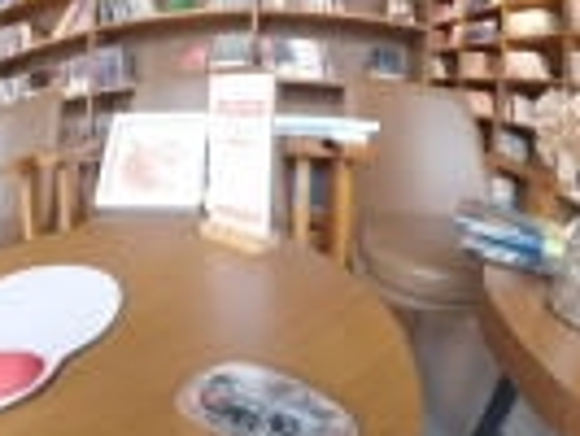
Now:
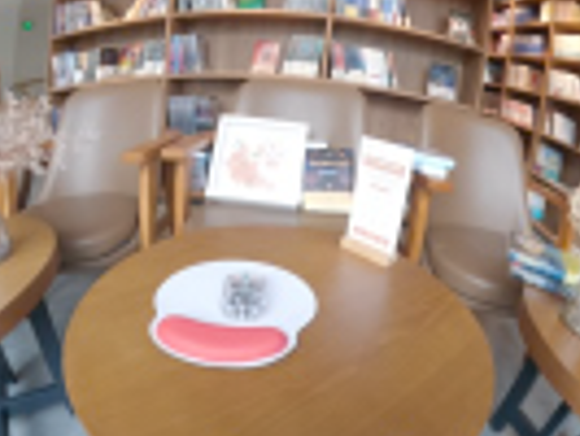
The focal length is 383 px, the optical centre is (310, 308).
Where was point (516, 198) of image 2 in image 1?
[474, 176]
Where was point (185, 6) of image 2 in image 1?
[106, 17]
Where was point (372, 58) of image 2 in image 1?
[304, 49]
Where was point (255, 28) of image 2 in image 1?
[181, 33]
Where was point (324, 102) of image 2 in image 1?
hidden
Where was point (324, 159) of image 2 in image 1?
hidden
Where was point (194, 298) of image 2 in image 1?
out of view
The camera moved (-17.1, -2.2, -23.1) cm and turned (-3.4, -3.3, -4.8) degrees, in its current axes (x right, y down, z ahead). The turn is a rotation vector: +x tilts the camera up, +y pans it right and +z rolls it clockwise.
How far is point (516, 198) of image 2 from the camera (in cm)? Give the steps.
Same point in image 1: (474, 176)
Lens distortion: too large to triangulate
Depth: about 126.5 cm
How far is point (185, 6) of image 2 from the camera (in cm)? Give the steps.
Same point in image 1: (106, 17)
Lens distortion: too large to triangulate
Depth: about 151.9 cm
